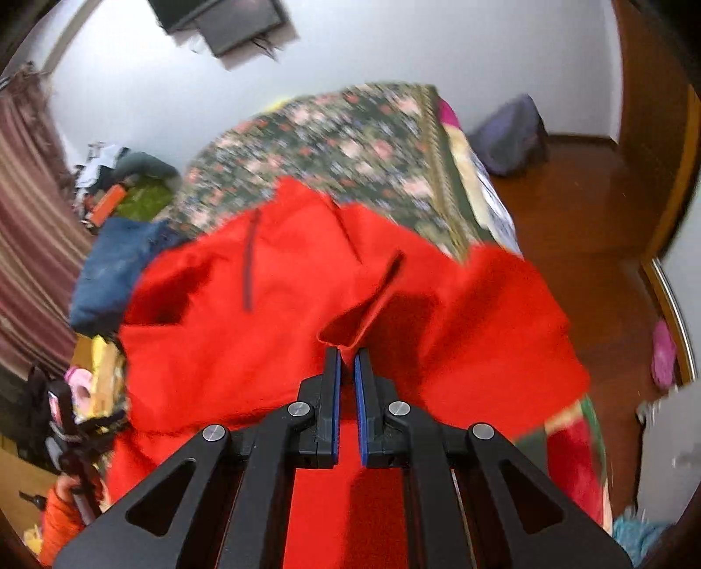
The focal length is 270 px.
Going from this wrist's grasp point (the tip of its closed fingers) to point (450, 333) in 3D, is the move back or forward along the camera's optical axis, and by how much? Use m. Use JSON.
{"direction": "forward", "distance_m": 0.049}

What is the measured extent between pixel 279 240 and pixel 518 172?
1.30 meters

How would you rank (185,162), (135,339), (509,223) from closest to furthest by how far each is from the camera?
1. (135,339)
2. (509,223)
3. (185,162)

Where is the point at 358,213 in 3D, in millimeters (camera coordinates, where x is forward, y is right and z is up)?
(267, 17, 80)

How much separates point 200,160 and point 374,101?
1.673ft

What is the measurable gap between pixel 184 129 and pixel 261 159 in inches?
45.81

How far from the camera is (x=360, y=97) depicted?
0.52 metres

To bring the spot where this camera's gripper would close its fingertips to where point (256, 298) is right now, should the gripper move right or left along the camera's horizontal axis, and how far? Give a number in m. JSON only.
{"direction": "left", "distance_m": 0.095}

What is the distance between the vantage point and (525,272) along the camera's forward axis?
0.750ft

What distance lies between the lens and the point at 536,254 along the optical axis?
812 millimetres

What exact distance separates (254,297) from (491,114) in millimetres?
1586

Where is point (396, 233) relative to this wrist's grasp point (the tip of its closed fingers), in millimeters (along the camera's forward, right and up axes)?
(118, 51, 92)

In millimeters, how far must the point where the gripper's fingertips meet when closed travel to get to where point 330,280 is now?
103

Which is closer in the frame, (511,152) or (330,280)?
(330,280)

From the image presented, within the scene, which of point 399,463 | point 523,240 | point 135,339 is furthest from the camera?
point 523,240

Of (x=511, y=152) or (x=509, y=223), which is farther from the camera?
(x=511, y=152)

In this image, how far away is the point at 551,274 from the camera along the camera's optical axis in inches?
29.46

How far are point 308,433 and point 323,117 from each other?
0.65m

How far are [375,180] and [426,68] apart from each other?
1066 mm

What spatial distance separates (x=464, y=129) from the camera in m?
1.21

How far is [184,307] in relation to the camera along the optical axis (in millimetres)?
353

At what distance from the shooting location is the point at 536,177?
100.7cm

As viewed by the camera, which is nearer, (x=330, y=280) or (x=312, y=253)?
(x=330, y=280)

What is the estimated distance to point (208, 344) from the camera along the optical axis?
0.941 ft

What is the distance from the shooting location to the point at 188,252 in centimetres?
34.0

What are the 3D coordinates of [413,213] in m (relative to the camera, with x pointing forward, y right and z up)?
(0.313, 0.089, 0.096)

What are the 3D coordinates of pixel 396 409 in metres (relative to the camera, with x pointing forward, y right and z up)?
(0.076, 0.017, -0.036)
